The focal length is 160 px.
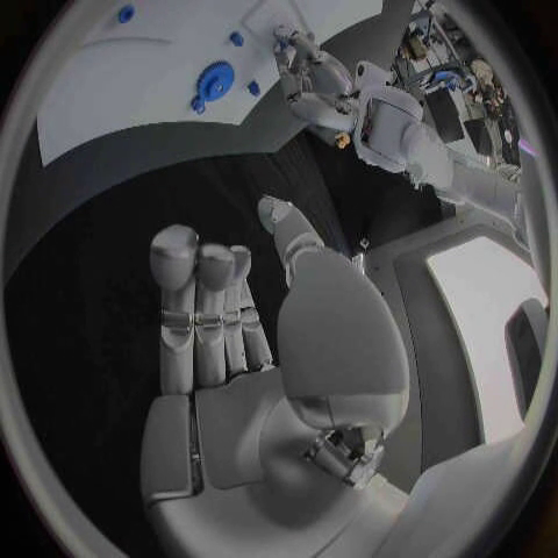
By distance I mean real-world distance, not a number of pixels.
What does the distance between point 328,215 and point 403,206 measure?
4.792ft

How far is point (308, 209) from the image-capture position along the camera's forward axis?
177.6cm

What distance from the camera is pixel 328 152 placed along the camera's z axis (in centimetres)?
224.8

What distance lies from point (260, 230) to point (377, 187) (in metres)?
2.404

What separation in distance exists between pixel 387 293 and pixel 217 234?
2484 millimetres

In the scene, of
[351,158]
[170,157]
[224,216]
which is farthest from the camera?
[351,158]

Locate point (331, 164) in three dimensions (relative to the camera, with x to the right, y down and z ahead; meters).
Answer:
(1.001, -1.591, 2.339)

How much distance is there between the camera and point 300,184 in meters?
1.701

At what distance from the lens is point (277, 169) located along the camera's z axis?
52.91 inches

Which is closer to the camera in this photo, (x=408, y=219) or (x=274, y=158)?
(x=274, y=158)

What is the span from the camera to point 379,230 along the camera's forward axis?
2.512m

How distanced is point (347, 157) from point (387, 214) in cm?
109.2

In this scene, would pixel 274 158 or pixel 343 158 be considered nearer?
pixel 274 158

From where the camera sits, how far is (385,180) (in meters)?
2.057

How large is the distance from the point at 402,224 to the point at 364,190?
91.9cm

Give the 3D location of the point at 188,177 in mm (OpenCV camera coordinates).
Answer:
(-423, -405, 649)

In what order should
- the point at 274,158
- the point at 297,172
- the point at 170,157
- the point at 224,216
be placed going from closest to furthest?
the point at 170,157 → the point at 224,216 → the point at 274,158 → the point at 297,172

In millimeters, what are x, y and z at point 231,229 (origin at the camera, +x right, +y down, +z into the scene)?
(-238, -223, 847)

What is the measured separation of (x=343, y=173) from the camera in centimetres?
233.4

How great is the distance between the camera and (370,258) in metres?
2.626

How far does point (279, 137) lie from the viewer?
557 mm

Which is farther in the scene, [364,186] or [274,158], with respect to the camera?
[364,186]

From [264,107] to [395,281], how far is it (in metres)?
2.677
